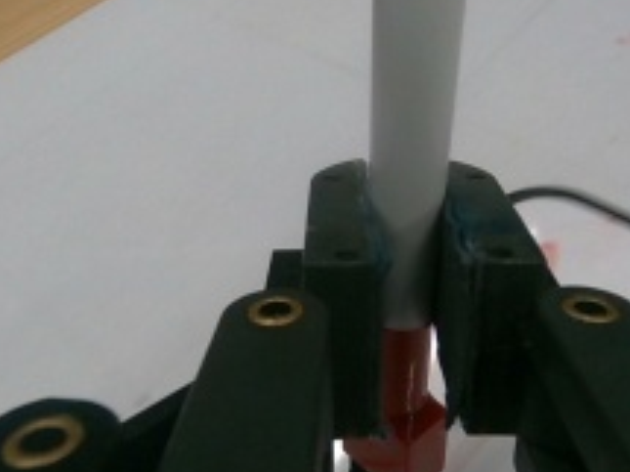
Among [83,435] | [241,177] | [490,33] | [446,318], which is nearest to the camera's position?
[83,435]

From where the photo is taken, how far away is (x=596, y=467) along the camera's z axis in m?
0.058

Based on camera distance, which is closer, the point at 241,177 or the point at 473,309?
the point at 473,309

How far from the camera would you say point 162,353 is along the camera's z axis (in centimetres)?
15.5

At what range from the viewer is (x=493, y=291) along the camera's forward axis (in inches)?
3.02

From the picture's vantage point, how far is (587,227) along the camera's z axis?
0.507 feet

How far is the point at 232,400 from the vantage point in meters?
0.061

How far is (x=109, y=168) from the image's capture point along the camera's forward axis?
0.660ft

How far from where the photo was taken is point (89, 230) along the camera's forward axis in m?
0.185

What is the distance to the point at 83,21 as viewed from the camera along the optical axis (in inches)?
10.18

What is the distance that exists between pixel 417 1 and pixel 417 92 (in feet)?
0.036

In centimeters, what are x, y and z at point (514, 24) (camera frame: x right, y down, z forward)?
(7.0, -7.4, 22.1)

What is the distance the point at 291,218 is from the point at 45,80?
11.9 cm

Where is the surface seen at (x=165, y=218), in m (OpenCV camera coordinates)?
(-0.042, -0.005, 0.184)

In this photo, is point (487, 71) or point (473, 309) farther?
point (487, 71)

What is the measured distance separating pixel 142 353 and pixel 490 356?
3.97 inches

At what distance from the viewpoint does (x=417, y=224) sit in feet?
0.302

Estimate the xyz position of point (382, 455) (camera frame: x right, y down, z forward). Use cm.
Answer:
(1.1, 3.6, 10.1)

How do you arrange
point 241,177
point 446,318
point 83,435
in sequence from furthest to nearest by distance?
point 241,177 > point 446,318 > point 83,435

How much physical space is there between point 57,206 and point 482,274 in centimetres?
15.2

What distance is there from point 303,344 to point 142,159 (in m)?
0.148

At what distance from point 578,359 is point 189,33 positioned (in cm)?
21.4

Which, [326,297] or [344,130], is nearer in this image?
[326,297]
